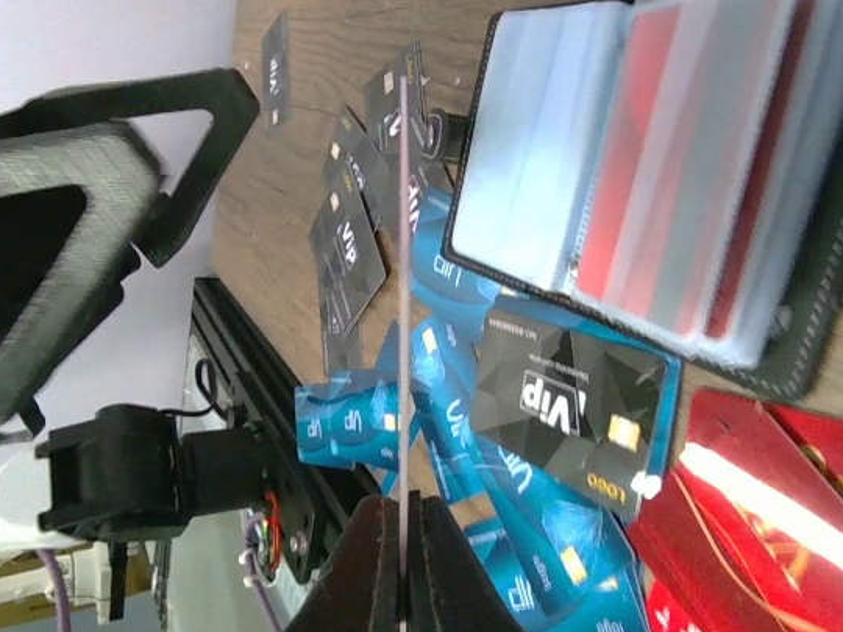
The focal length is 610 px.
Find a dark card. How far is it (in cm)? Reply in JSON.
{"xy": [275, 42], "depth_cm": 47.7}
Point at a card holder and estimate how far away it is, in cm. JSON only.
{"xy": [781, 375], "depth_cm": 15.5}
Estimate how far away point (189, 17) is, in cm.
61.1
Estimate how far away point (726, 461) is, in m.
0.168
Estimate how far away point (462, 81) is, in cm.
27.3
